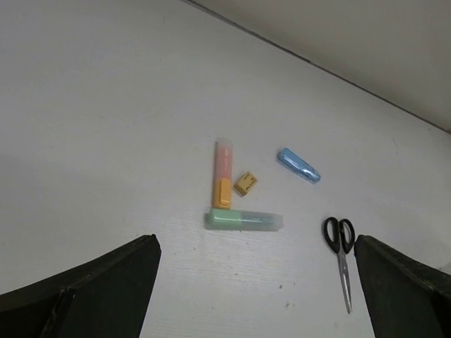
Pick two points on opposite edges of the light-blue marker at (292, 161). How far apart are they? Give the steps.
Actual span ≈ 8.9 cm
Endpoints: (278, 151), (318, 181)
Span in pixels = √((318 − 278)² + (181 − 151)²) = 50 px
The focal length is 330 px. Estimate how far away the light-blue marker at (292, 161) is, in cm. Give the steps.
Distance = focal length × actual span ÷ span in pixels = 330 × 8.9 ÷ 50 = 58.7 cm
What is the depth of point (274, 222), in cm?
49.3
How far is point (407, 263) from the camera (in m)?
0.104
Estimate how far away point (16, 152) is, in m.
0.367
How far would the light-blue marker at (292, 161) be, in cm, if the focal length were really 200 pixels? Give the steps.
Distance = focal length × actual span ÷ span in pixels = 200 × 8.9 ÷ 50 = 35.6 cm
